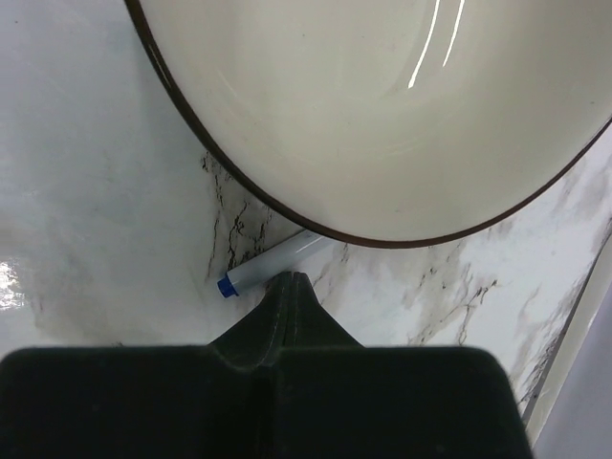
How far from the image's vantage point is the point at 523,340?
23.9 cm

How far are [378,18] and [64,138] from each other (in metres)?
0.10

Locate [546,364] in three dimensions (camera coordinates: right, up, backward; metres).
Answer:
(0.169, -0.094, -0.263)

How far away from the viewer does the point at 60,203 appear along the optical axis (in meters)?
0.11

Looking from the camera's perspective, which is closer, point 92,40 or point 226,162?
point 226,162

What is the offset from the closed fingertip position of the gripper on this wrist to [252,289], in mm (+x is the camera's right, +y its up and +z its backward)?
(-16, -3, 0)

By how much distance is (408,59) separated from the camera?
12.3cm

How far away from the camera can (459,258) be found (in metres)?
0.18

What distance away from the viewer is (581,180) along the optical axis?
19.2 centimetres

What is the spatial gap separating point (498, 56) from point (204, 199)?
0.10 meters

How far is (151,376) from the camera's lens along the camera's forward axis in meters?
0.03

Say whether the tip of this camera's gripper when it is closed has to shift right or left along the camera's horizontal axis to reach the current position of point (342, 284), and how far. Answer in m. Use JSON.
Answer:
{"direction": "right", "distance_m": 0.021}

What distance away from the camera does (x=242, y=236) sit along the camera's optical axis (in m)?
0.14

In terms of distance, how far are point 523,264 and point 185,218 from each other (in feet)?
0.59

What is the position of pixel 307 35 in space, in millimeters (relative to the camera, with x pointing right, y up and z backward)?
(0, 58, -110)

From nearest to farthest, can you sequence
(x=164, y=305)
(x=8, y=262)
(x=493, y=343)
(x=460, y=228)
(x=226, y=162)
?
(x=226, y=162), (x=460, y=228), (x=8, y=262), (x=164, y=305), (x=493, y=343)

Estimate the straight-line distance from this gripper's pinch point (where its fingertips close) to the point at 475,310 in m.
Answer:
0.12

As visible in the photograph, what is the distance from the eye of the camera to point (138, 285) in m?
0.13

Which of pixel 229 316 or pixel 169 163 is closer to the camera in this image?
pixel 169 163

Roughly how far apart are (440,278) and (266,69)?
0.427 ft

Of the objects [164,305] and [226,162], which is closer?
[226,162]

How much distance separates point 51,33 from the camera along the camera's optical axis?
9.5 cm

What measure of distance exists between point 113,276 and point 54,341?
32mm

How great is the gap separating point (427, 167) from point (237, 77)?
0.06 m

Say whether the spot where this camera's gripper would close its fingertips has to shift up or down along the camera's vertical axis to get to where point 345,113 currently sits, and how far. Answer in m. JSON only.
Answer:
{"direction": "up", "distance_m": 0.058}

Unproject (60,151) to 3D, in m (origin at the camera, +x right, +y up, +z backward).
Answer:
(-0.071, 0.023, -0.107)

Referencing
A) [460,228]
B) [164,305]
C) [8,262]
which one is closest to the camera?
[460,228]
